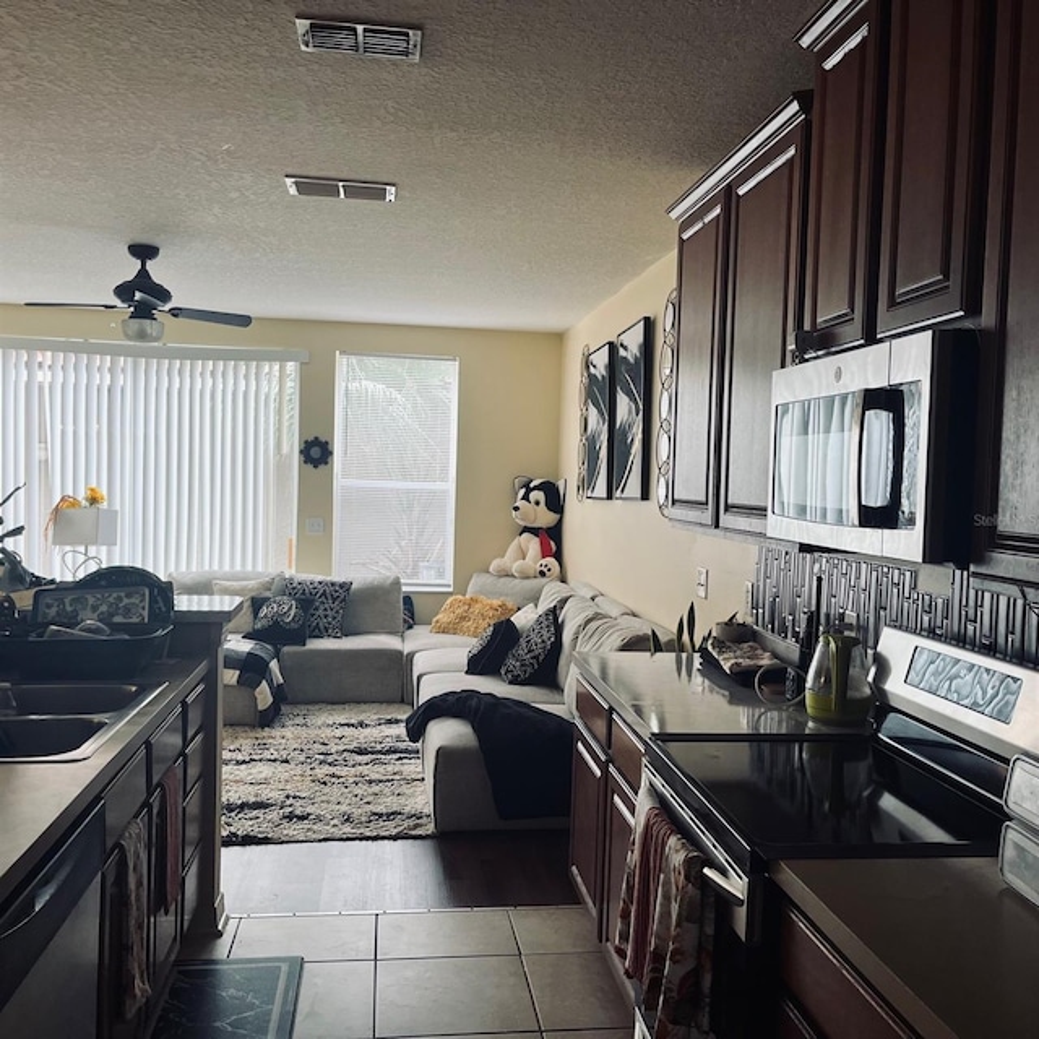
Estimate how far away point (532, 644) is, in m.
4.73
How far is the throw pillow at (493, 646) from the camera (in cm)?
494.1
